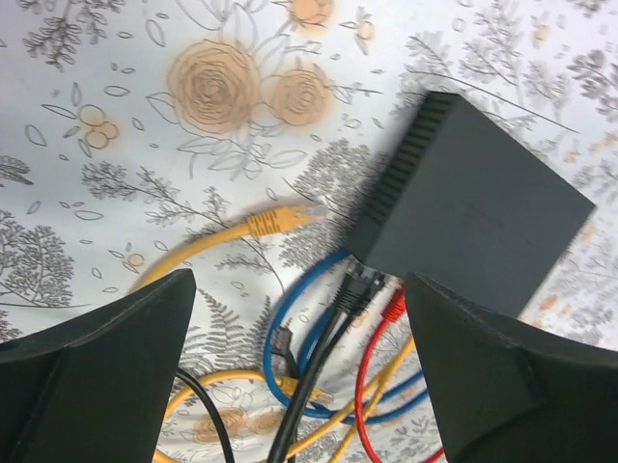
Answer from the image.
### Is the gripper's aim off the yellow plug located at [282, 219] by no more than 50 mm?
yes

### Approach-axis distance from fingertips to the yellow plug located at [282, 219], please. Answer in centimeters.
5 cm

